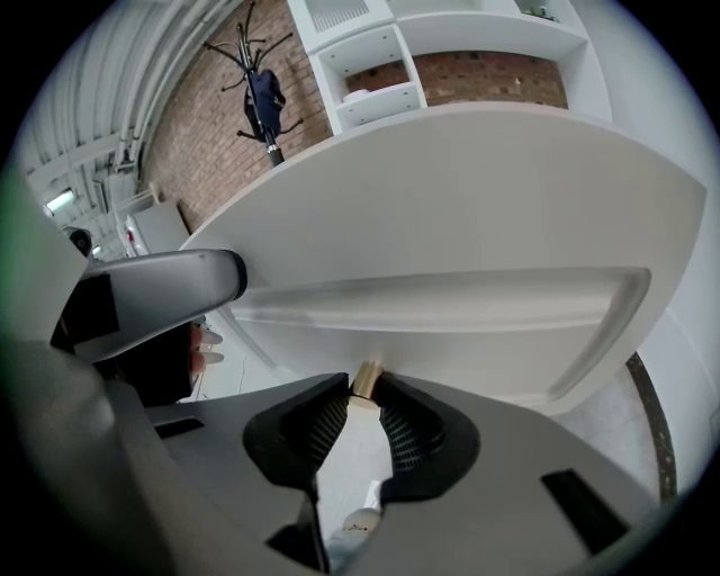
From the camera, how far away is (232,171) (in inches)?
36.03

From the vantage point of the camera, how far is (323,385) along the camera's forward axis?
0.08 m

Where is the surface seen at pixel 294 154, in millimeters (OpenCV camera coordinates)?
(-384, -759, 773)

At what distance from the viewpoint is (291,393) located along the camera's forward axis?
2.81 inches

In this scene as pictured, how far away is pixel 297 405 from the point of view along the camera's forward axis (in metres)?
0.06

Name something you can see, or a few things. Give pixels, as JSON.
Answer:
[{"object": "small brass knob", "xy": [367, 378]}]

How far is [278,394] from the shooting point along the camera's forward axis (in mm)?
68

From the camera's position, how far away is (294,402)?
6.4 centimetres

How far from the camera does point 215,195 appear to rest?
1.07 meters

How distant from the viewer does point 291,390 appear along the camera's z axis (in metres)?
0.07
